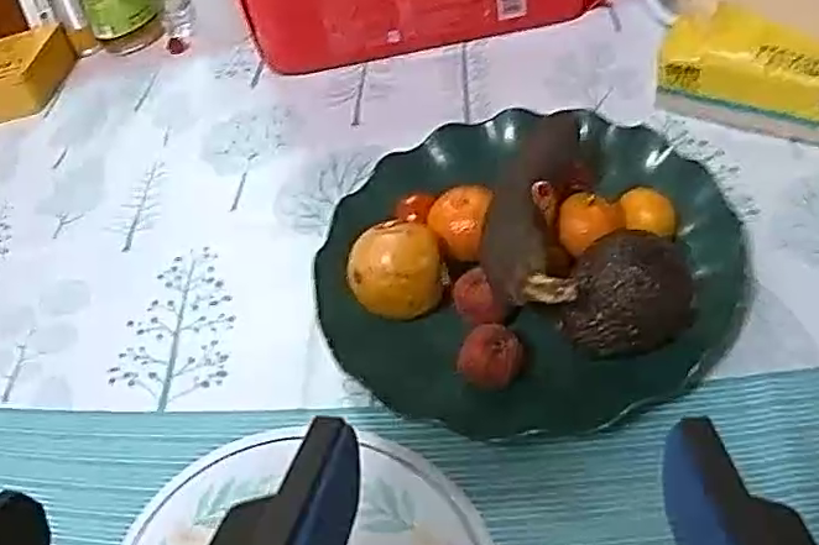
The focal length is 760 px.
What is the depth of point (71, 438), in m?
0.38
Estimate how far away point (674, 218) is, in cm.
42.4
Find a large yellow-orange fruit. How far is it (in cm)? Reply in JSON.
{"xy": [394, 268], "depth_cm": 38.8}
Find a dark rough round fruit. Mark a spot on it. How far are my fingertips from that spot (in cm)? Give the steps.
Where the fingertips would meet: at (517, 444), depth ≈ 12.9 cm
Dark rough round fruit: at (629, 309), depth ≈ 35.5 cm
Forward = object depth - fingertip depth = 35.5 - 12.9 = 22.6 cm
Right of the fingertips ≈ 5.5 cm
Down from the fingertips ≈ -0.2 cm
Distance = √(forward² + right² + down²) = √(22.6² + 5.5² + (-0.2)²) = 23.3 cm
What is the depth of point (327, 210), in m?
0.49
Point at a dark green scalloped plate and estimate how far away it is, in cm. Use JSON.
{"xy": [707, 278], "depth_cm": 39.9}
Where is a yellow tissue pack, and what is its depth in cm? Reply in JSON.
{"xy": [762, 68], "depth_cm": 47.5}
